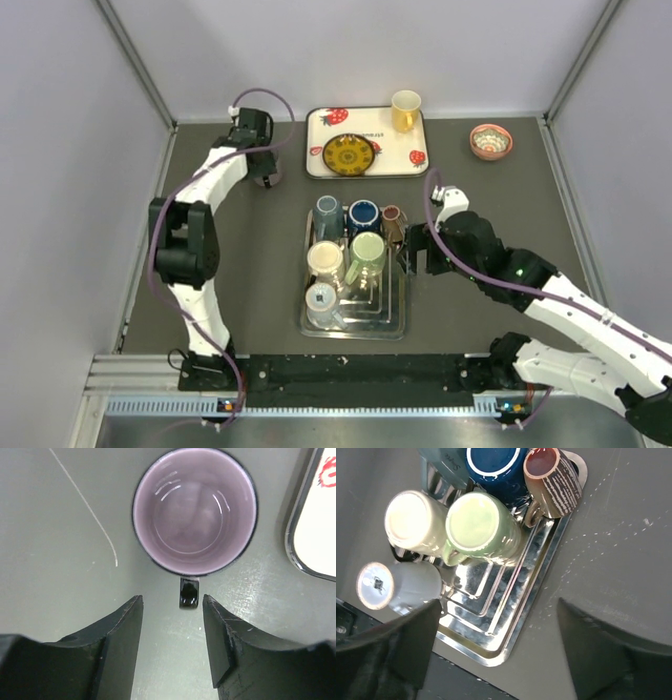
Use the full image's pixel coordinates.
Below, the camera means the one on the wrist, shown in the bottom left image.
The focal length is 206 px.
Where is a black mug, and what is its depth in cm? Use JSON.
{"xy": [194, 511], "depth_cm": 21.7}
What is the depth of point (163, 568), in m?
0.149
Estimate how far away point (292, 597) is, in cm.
23.7
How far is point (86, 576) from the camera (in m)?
0.239
